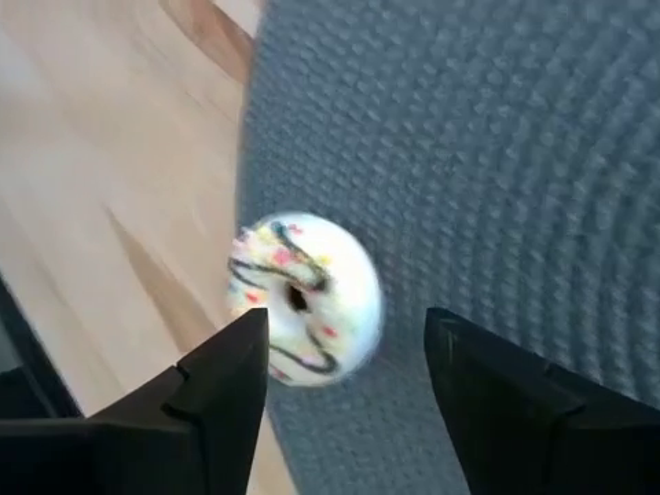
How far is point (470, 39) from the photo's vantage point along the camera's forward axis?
9.9cm

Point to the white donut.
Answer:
(305, 315)

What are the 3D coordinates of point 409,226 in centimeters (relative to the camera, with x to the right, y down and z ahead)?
(2.0, -0.5, 11.5)

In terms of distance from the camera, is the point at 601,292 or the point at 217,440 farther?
the point at 601,292

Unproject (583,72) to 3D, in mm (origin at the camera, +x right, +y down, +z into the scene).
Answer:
(49, -34, 88)

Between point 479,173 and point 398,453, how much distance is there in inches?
3.20

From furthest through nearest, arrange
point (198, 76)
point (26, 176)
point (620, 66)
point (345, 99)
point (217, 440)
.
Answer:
point (26, 176), point (198, 76), point (345, 99), point (620, 66), point (217, 440)

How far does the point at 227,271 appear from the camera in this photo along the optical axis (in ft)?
0.52

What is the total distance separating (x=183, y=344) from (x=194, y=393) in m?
0.13

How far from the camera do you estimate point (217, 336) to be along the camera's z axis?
0.284 ft

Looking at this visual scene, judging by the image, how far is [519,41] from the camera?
93mm

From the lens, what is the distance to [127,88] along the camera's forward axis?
0.17 meters

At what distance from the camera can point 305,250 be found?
12.5cm

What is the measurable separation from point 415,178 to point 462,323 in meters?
0.04

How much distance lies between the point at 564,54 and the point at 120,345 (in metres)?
0.21

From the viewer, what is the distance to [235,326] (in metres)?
0.09

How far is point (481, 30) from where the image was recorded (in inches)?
3.82

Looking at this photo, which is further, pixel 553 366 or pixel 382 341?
pixel 382 341
